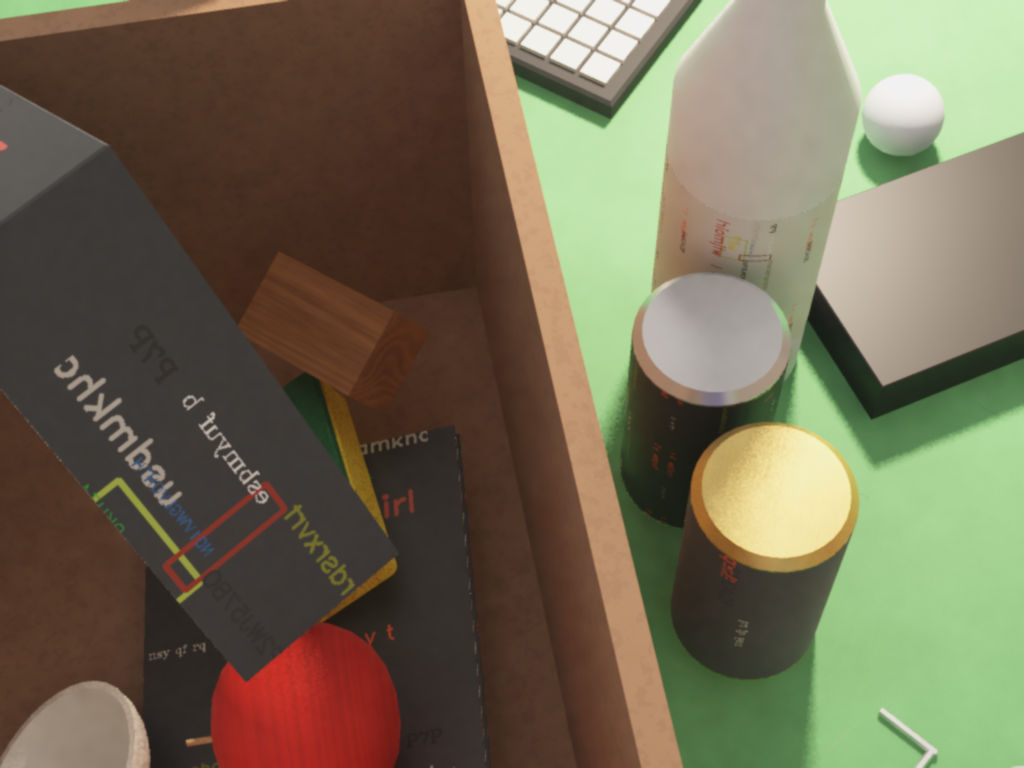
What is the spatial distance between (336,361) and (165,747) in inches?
7.03

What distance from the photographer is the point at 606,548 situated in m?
0.52

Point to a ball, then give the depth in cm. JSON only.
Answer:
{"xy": [903, 115], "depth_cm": 85.0}

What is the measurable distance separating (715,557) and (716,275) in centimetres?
12.6

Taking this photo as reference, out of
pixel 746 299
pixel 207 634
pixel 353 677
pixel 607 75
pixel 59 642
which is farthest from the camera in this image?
pixel 607 75

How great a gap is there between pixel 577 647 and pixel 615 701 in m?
0.10

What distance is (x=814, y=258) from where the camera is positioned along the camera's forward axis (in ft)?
2.37

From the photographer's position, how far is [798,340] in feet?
2.59

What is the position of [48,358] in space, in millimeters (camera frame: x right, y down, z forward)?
(-128, -7, 456)

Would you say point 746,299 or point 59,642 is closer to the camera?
point 746,299

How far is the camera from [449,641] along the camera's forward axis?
0.69m

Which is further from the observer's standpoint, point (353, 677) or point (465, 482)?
point (465, 482)

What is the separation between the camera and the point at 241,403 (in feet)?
1.61

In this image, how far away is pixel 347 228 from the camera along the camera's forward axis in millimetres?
779

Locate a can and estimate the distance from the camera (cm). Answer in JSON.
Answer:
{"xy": [761, 548], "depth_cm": 63.1}

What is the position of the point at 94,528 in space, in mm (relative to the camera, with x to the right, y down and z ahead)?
(-195, 68, 771)

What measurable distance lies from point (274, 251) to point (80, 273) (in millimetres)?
332

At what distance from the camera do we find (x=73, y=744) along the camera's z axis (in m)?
0.71

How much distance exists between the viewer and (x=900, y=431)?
0.80 meters
